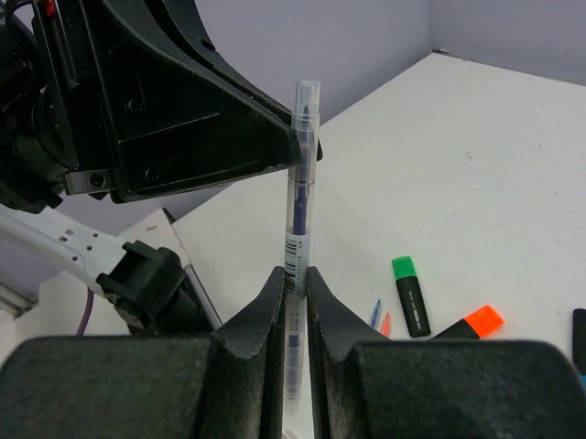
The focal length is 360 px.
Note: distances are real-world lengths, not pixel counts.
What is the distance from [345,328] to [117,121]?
0.123 m

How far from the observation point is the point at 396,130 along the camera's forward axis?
67.2 centimetres

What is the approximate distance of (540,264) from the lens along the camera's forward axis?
1.369 ft

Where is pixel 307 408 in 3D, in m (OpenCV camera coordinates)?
(0.007, 0.200, 0.390)

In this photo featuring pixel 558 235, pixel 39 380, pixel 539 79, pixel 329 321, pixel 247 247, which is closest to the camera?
pixel 39 380

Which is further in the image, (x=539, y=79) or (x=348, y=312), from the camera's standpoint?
(x=539, y=79)

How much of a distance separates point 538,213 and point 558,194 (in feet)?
0.143

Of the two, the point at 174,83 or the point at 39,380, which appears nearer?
the point at 39,380

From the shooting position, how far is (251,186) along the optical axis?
27.40 inches

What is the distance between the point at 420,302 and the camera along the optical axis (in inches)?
16.51

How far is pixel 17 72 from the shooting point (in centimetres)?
19.1

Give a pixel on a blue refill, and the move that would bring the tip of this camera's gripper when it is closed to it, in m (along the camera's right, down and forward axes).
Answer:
(301,184), offset (0.002, -0.032, -0.024)

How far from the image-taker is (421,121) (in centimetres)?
66.8

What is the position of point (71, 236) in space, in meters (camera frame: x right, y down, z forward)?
(-0.261, 0.013, 0.407)

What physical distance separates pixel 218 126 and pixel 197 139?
1.2 centimetres

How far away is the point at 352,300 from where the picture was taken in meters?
0.463

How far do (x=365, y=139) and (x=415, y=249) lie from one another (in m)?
0.281

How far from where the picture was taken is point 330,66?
756mm
